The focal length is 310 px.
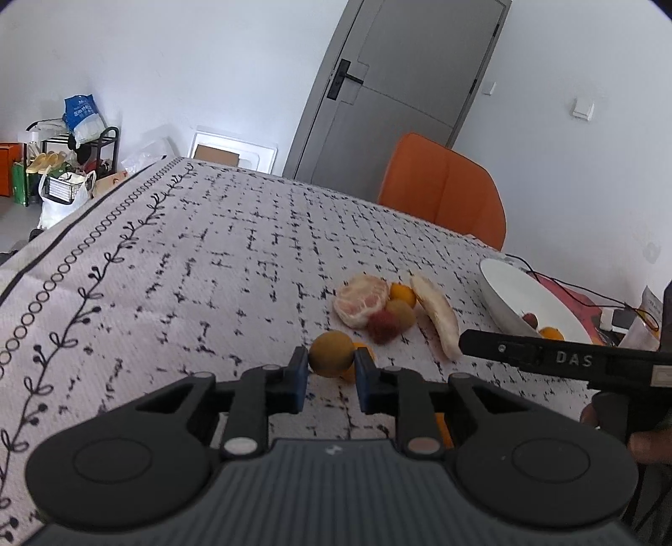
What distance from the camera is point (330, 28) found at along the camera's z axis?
1.21 metres

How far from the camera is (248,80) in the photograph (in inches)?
52.04

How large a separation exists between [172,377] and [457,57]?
1963 millimetres

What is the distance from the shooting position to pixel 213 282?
21.7cm

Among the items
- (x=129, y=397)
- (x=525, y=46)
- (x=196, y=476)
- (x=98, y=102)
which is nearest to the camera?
(x=196, y=476)

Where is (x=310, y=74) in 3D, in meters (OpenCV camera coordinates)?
(-0.115, -1.056, 1.352)

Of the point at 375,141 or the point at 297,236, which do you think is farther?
the point at 375,141

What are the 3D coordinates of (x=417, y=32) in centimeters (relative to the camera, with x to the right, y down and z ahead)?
(45.8, -134.1, 125.0)

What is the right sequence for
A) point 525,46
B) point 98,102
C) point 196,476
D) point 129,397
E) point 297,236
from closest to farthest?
point 196,476
point 129,397
point 297,236
point 525,46
point 98,102

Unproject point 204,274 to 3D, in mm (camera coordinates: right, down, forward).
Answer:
(-96, -4, 219)

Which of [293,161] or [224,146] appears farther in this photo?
[293,161]

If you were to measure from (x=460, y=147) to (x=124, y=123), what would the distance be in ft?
6.33

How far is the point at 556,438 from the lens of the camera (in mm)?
52

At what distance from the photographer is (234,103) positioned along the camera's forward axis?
4.524 feet

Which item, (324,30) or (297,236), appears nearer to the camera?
(297,236)

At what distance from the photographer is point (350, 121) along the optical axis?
1524mm

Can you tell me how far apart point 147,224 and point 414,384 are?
0.872 feet

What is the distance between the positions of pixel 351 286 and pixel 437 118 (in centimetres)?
170.8

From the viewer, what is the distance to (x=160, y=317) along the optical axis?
0.17m

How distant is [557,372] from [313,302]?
0.18 meters

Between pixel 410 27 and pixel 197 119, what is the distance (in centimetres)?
125.2

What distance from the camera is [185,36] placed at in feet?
3.61

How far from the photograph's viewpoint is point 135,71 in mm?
1141
